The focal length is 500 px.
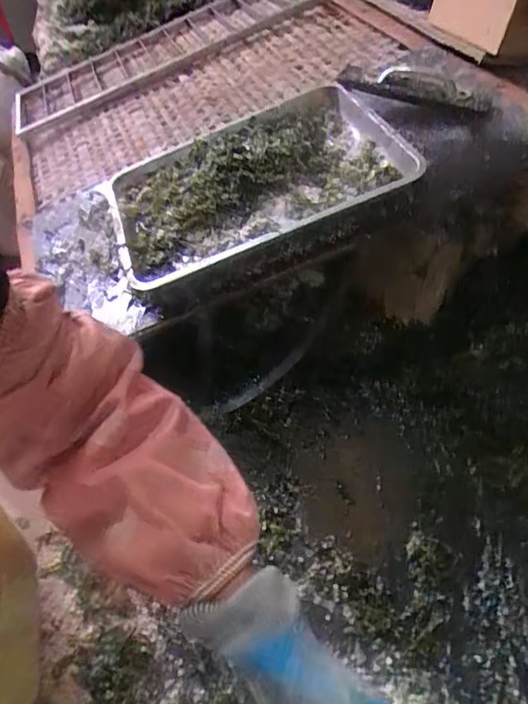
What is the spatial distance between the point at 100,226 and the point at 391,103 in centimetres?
47.5

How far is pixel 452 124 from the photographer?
0.71 m

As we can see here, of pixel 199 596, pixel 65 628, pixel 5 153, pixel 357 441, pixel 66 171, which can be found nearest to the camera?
pixel 199 596

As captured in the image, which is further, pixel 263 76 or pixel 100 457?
pixel 263 76

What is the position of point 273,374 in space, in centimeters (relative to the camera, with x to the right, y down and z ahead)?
(1.3, 3.2, 69.0)

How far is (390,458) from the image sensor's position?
2.053ft

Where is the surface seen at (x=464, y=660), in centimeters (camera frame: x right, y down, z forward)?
(19.1, 29.5, 47.9)

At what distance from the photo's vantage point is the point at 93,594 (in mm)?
498

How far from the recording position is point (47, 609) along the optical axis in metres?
0.49

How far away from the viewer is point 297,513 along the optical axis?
57.3cm

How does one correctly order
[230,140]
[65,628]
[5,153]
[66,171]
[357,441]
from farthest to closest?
[5,153] > [66,171] > [230,140] > [357,441] > [65,628]

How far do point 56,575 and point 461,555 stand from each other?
16.89 inches

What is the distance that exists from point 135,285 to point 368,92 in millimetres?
448

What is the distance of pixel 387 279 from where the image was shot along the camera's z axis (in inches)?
27.38

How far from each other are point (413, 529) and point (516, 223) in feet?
1.35

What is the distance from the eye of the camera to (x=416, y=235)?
643mm

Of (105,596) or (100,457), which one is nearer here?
(100,457)

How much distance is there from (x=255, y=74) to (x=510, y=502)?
3.020 feet

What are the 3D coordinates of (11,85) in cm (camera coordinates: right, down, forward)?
(-93.7, -98.8, 185.7)

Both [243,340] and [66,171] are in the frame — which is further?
[66,171]

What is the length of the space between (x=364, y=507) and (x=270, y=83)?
2.802 feet

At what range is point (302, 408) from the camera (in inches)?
26.36

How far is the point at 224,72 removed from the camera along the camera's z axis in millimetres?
1063
